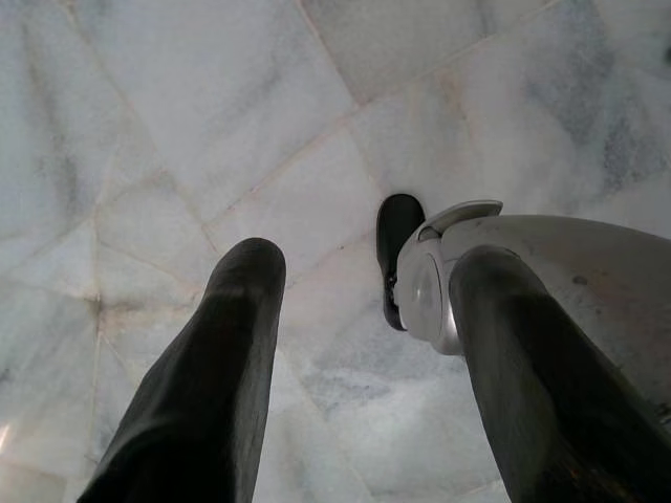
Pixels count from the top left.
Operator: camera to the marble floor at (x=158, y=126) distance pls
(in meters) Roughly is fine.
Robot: 0.62
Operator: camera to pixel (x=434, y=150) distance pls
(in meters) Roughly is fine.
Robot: 0.60
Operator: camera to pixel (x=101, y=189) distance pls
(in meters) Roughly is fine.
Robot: 0.65
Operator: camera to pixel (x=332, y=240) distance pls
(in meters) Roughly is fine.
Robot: 0.63
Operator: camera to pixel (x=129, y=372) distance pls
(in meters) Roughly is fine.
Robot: 0.68
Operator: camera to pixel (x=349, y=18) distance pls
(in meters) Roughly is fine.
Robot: 0.59
